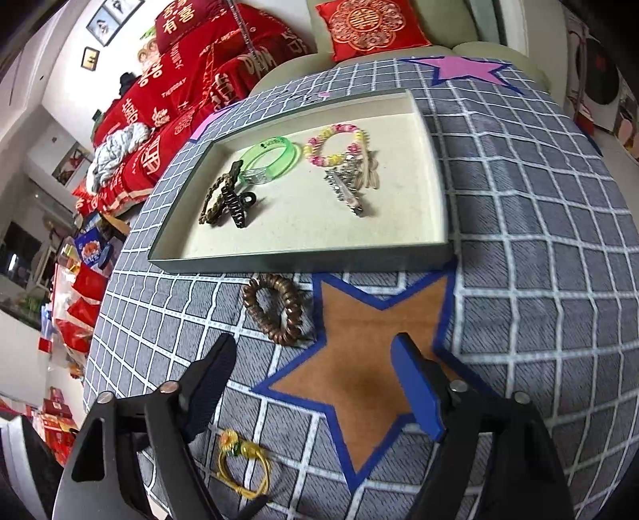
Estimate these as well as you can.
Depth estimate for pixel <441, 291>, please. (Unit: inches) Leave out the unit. 5.6
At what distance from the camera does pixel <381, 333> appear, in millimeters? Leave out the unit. 146
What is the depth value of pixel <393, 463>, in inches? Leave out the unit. 4.2
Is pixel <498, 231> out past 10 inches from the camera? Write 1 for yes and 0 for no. 0
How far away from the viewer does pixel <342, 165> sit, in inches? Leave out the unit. 8.7
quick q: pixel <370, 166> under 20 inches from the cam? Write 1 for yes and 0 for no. 1
